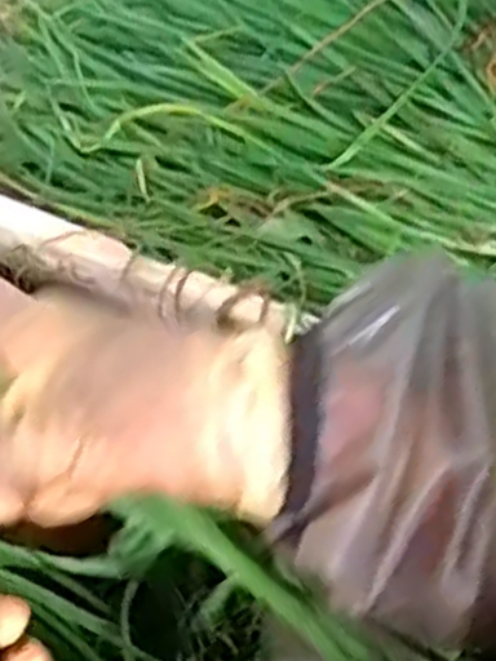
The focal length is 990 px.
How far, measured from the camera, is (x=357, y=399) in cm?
27.6

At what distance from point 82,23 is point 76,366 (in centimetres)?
70.8

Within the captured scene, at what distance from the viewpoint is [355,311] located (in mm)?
291

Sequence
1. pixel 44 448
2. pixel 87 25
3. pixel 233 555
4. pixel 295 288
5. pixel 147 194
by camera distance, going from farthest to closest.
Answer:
1. pixel 87 25
2. pixel 147 194
3. pixel 295 288
4. pixel 233 555
5. pixel 44 448

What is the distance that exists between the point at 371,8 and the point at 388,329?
698 mm

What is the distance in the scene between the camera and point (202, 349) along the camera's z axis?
0.295 metres

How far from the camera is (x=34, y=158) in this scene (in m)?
0.876

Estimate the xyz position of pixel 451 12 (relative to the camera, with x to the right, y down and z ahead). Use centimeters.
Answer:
(18.1, -28.2, 90.7)

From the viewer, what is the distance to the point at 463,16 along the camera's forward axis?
0.902m

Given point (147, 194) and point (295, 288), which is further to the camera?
point (147, 194)

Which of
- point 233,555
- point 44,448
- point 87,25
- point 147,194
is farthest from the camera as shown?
point 87,25

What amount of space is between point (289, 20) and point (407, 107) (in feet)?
0.479

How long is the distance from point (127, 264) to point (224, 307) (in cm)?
7.9

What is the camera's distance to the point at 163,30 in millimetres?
916

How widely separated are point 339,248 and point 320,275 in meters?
0.031

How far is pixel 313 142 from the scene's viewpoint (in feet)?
2.764

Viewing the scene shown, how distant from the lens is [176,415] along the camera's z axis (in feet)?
0.924

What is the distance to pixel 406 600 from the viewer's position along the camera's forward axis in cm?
34.9

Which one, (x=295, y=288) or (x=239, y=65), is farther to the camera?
(x=239, y=65)

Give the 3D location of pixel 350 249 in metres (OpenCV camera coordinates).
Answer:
(0.077, -0.060, 0.755)

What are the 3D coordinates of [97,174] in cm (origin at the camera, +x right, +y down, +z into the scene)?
(-12.7, -13.0, 84.7)

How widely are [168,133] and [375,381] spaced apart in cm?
59.5

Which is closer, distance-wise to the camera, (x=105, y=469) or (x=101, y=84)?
(x=105, y=469)
